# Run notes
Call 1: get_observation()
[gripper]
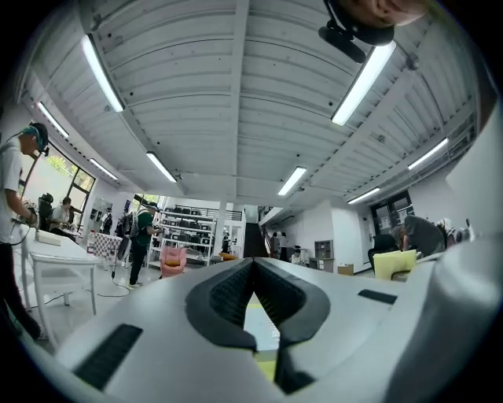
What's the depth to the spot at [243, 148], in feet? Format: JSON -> {"result_ft": 7.2}
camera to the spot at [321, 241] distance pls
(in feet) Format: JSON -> {"result_ft": 12.1}
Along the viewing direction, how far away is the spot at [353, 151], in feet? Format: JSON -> {"result_ft": 6.1}
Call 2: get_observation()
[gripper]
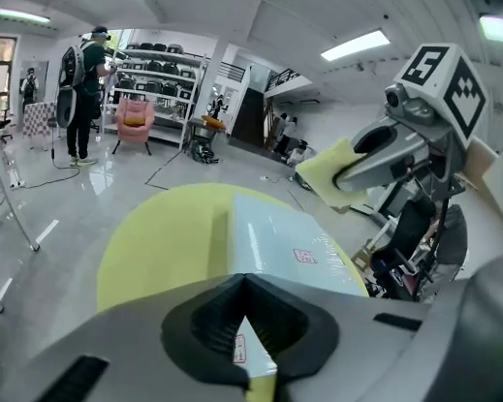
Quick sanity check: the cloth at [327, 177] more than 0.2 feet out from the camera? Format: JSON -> {"result": true}
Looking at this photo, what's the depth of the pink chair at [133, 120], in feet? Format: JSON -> {"result_ft": 5.9}
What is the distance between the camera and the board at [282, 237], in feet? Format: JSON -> {"result_ft": 0.9}
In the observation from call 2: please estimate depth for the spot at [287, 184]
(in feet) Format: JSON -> {"result_ft": 11.3}
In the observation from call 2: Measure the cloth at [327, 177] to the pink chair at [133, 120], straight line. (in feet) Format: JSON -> {"result_ft": 9.5}
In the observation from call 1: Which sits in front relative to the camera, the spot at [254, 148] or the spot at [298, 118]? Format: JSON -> {"result": "spot at [298, 118]"}
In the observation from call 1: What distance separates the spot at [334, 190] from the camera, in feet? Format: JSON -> {"result_ft": 11.1}
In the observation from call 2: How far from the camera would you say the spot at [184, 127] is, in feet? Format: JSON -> {"result_ft": 8.5}
